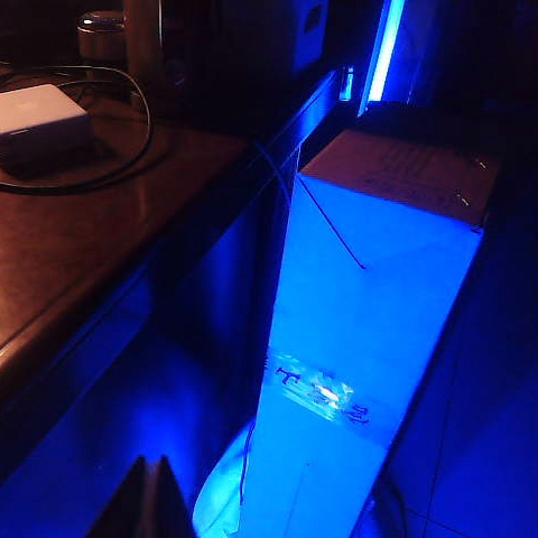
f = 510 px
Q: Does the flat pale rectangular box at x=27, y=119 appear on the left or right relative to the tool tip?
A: It's left for the flat pale rectangular box at x=27, y=119.
